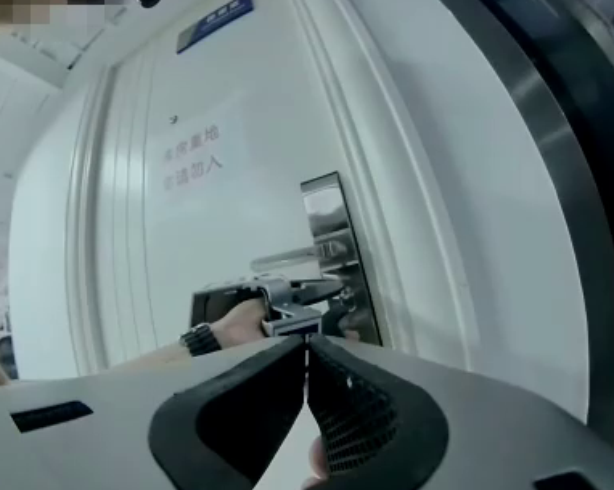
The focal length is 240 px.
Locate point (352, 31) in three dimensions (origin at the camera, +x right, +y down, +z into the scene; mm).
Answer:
(90, -394, 349)

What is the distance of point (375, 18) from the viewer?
1.178 feet

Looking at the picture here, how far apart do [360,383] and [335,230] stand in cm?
32.0

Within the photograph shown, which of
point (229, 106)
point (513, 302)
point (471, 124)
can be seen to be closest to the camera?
point (513, 302)

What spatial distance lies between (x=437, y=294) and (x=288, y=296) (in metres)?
0.191

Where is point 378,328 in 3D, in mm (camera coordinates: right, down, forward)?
(107, 127, 355)

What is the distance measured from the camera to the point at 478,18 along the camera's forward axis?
0.263m

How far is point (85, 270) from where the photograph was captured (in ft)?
1.910

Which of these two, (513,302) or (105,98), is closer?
(513,302)

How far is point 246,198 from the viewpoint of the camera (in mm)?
450

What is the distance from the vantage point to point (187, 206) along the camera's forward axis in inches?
19.58

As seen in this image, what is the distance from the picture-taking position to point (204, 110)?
1.681 feet

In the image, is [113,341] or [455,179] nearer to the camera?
[455,179]

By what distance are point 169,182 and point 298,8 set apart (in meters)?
0.533

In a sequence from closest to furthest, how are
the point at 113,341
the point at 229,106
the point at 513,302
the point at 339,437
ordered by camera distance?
the point at 339,437 < the point at 513,302 < the point at 229,106 < the point at 113,341

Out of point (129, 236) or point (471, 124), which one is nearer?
point (471, 124)

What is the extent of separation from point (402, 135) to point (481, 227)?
0.168 meters

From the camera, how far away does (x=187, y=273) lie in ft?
1.577

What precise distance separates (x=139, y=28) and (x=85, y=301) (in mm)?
1135

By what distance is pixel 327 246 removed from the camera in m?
0.388

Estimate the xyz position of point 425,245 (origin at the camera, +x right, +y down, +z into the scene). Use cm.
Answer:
(15.3, 0.2, 29.9)

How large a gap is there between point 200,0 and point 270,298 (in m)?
1.068

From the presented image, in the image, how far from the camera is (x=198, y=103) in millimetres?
523
